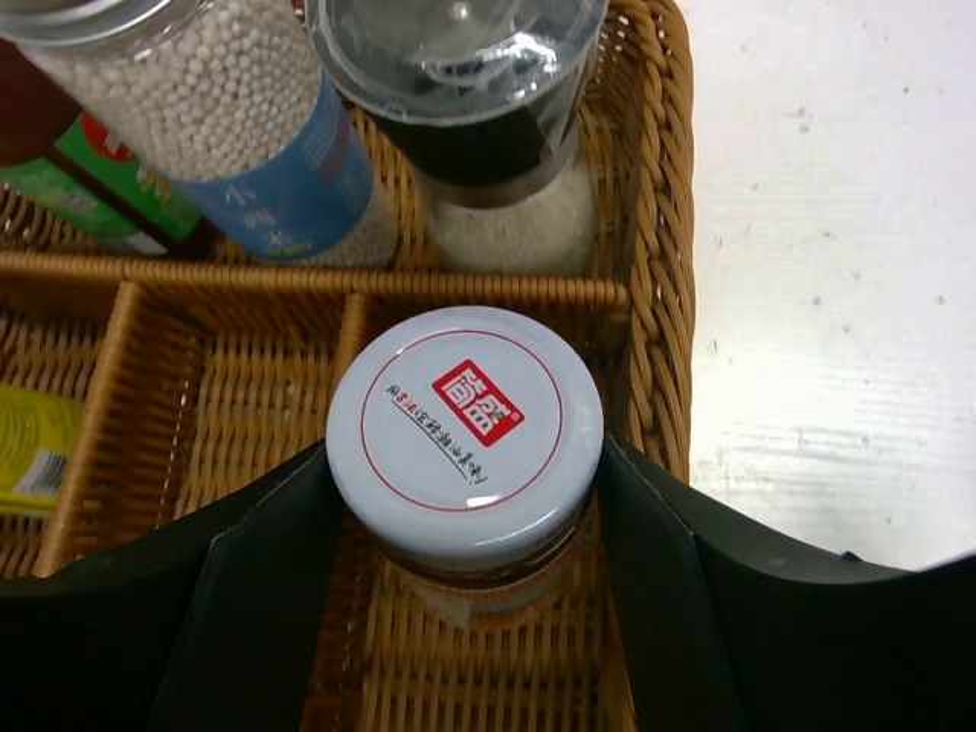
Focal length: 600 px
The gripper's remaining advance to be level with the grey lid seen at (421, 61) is 1.6 in.
